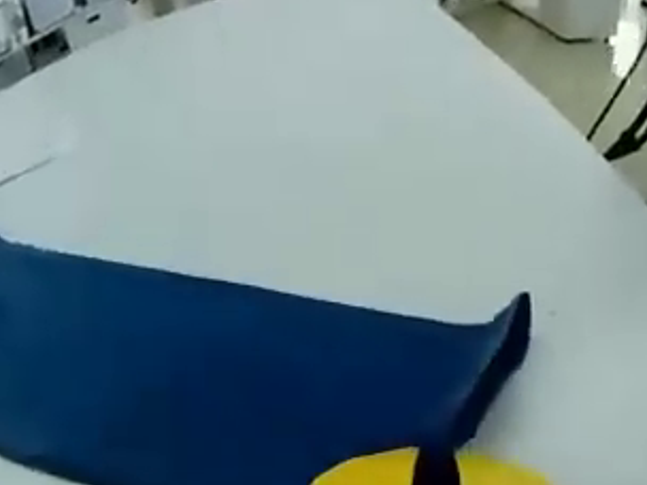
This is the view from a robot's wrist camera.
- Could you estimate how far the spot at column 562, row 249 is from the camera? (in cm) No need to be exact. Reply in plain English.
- Estimated at 18cm.
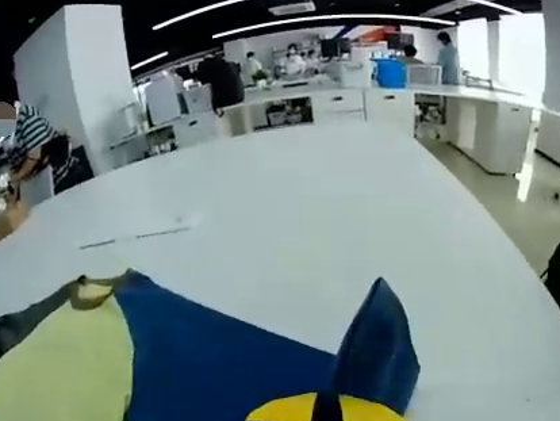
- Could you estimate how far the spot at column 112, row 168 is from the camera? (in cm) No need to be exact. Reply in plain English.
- Estimated at 262cm.
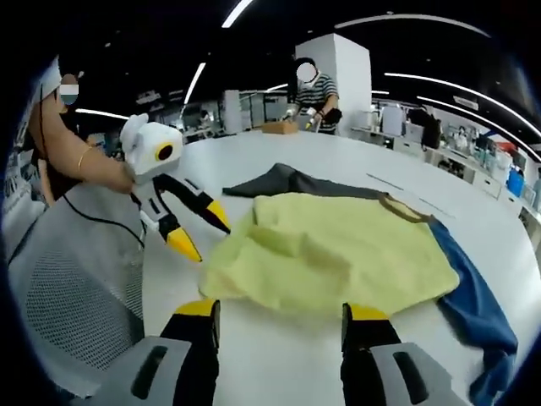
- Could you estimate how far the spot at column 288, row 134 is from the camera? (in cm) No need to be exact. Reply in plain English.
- Estimated at 126cm.
